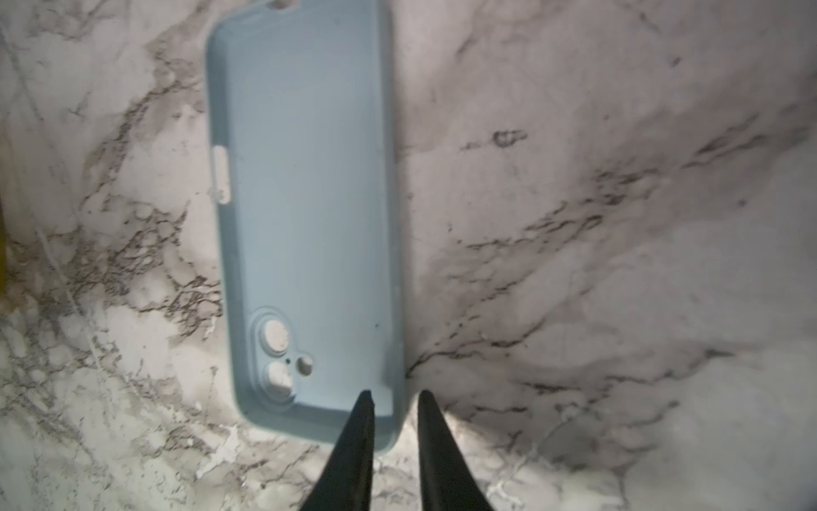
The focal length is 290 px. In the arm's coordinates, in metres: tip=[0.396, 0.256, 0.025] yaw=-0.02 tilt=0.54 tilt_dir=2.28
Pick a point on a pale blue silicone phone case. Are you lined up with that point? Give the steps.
Pale blue silicone phone case: pixel (299, 70)
Where the gripper would land: (402, 395)
Offset right in the image ≈ -0.038 m
Offset up in the image ≈ 0.109 m
Image right, in the arm's axes = (cos(yaw), sin(yaw)) = (cos(-0.02), sin(-0.02)) = (1.000, -0.020)
Image up, in the arm's axes = (-sin(yaw), cos(yaw)) = (0.020, 1.000)
Move = offset right × image right + offset up × image up = -0.038 × (1.000, -0.020) + 0.109 × (0.020, 1.000) = (-0.036, 0.110) m
Goal = tip + move = (0.396, 0.256) + (-0.036, 0.110) = (0.360, 0.366) m
Distance to move = √((-0.036)² + 0.110²) = 0.116 m
Lined up (within 0.02 m)? 0.116 ≥ 0.02, so no
